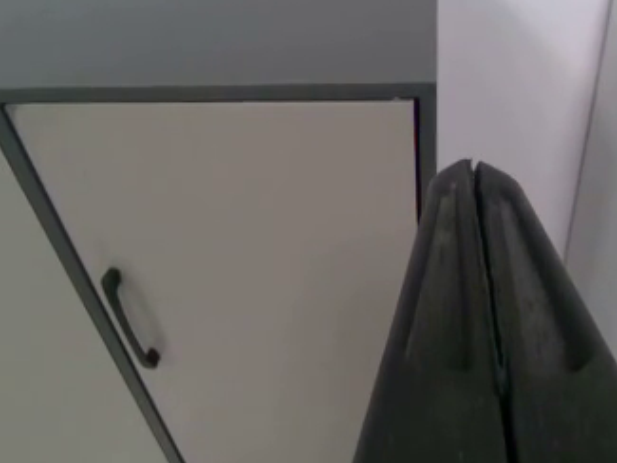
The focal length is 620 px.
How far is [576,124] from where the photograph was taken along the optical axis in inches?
24.91

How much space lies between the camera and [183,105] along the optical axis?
37.2 cm

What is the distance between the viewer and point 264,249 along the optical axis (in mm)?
433

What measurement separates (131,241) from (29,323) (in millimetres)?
129

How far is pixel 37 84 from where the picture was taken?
0.430 meters

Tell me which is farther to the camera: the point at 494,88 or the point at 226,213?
the point at 494,88

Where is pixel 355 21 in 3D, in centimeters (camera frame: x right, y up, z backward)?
(3.5, 15.2, -44.7)

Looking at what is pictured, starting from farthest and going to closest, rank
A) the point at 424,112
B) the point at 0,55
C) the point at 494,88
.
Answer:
the point at 494,88, the point at 0,55, the point at 424,112

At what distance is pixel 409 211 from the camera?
39.5 centimetres

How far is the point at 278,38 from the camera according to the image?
0.439 meters

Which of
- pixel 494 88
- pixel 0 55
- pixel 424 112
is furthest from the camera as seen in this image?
pixel 494 88

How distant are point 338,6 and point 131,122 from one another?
0.182 metres

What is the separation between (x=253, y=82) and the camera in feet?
1.303

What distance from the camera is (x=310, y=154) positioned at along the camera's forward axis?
1.244 ft

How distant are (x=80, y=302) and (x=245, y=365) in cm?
12.9

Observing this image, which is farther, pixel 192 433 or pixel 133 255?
pixel 192 433

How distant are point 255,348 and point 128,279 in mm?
106

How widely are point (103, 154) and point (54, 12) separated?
0.175 metres

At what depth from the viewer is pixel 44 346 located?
20.84 inches

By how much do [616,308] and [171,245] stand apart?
377 mm

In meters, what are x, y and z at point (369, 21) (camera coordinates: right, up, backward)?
(0.044, 0.152, -0.444)

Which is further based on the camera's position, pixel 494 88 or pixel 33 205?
pixel 494 88

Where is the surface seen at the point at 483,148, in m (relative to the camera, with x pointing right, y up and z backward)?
(0.200, 0.094, -0.688)
